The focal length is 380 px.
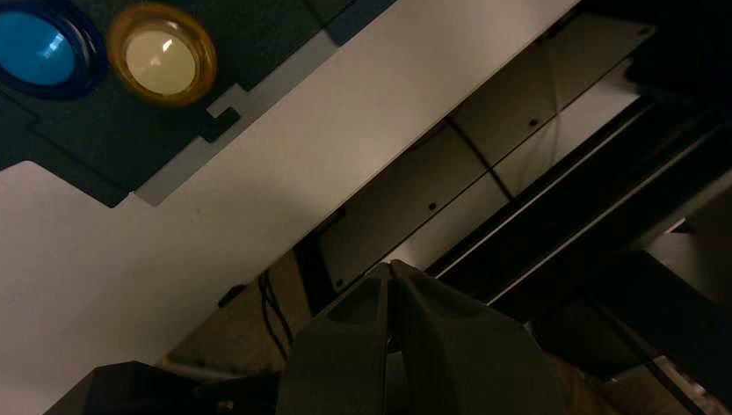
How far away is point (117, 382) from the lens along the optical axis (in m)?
0.185

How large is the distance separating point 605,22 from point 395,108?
33.7cm

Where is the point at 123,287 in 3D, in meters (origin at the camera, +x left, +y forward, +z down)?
(0.179, 0.278, 0.059)

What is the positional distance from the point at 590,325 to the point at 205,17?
0.308m

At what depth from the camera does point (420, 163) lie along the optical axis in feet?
1.594

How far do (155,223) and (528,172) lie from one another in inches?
15.33

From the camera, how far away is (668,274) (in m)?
0.265

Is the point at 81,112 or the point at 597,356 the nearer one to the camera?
the point at 81,112

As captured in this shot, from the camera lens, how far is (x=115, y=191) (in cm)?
14.8

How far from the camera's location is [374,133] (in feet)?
0.898

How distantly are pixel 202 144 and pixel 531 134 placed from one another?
1.237ft

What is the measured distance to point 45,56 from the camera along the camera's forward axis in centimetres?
11.2

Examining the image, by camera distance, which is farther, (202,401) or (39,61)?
(202,401)

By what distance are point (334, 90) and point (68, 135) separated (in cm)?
15.1

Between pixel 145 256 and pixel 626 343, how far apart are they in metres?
0.344

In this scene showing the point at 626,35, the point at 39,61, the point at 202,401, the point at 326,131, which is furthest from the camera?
the point at 626,35

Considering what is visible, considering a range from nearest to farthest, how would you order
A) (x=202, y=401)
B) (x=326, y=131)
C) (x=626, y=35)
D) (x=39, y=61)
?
(x=39, y=61), (x=202, y=401), (x=326, y=131), (x=626, y=35)

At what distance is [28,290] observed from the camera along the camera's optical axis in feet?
0.838

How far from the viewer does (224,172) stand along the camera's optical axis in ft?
0.836

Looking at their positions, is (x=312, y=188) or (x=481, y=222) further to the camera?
(x=481, y=222)

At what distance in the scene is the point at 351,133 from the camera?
0.268 meters

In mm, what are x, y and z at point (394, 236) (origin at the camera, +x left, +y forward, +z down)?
(-35, 461, 36)

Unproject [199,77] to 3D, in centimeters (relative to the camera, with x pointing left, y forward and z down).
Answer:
(5.7, 13.0, -4.4)
